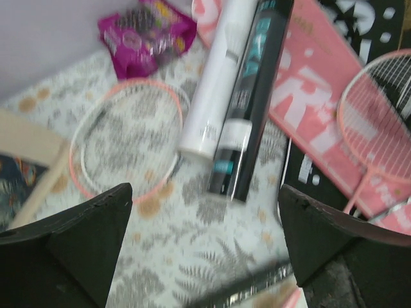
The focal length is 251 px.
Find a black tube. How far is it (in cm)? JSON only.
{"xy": [249, 109], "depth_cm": 39.0}
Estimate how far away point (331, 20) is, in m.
0.496
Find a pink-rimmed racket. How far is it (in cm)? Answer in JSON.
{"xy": [125, 141], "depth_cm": 46.9}
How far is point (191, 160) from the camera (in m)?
0.445
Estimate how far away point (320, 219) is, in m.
0.092
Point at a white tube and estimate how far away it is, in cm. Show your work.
Pixel: (215, 84)
Edges: (204, 70), (235, 80)
Size in the image = √((235 - 204)² + (80 - 70)²) = 33 px
Physical size ≈ 5.5 cm
Depth = focal length · physical size / size in the image = 251 · 5.5 / 33 = 41.8 cm
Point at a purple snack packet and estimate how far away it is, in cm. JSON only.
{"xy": [144, 36], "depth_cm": 46.7}
